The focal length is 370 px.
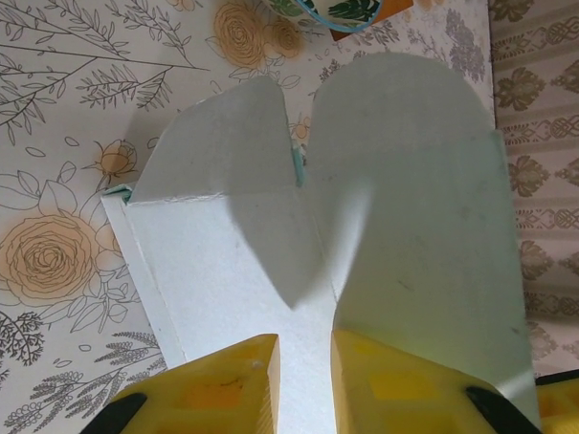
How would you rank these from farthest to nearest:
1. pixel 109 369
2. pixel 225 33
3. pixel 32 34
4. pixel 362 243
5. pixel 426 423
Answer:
pixel 225 33, pixel 109 369, pixel 32 34, pixel 362 243, pixel 426 423

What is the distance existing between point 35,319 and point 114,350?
0.04 metres

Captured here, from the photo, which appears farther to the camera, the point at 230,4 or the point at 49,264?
the point at 230,4

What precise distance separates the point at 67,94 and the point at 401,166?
16.8 cm

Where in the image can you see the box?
(411, 196)

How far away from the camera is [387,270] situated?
8.1 cm

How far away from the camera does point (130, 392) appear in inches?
2.60

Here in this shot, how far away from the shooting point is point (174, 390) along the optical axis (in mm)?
66

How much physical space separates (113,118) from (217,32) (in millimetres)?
89

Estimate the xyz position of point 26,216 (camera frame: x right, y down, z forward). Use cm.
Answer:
(-11.6, 0.0, 16.5)

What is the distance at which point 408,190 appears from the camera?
79 millimetres

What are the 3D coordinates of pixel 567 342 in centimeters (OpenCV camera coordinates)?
(44.4, 20.1, 57.7)

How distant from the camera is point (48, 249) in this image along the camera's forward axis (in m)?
0.17

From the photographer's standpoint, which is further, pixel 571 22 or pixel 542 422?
pixel 571 22

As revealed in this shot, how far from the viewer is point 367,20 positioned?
0.25m

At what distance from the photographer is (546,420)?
0.342 feet

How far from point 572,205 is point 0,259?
679 mm

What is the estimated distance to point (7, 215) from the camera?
0.527 ft
